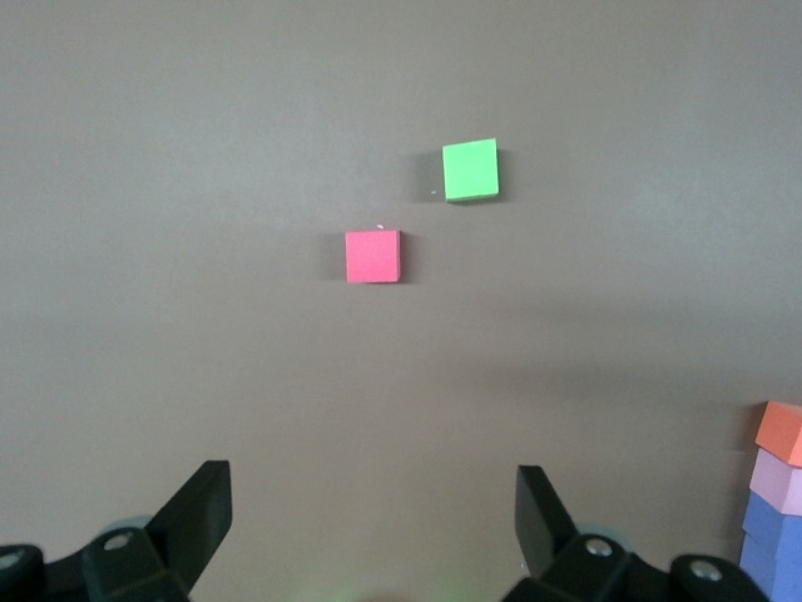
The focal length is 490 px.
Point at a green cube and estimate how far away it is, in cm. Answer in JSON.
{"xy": [469, 162], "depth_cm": 54.5}
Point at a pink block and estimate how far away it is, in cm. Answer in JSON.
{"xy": [371, 251], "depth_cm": 56.7}
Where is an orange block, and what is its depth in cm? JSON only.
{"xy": [781, 427], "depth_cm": 60.0}
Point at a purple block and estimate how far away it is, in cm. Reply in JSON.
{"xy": [775, 529], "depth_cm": 59.6}
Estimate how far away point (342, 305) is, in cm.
64.0
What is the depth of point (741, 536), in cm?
66.2
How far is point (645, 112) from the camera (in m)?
0.58
